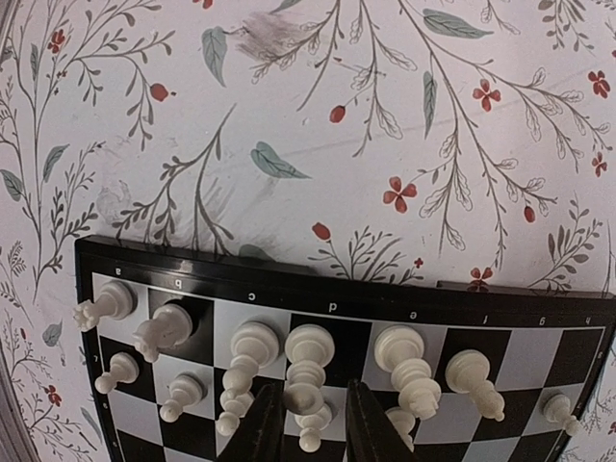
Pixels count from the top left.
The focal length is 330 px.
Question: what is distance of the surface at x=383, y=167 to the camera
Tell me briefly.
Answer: Estimated at 5.2 in.

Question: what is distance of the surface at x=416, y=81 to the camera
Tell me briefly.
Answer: Estimated at 4.9 in.

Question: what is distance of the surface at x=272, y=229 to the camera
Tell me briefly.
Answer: Estimated at 5.4 in.

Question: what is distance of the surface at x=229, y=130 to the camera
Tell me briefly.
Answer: Estimated at 5.3 in.

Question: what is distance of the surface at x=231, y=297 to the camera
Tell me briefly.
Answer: Estimated at 4.9 in.

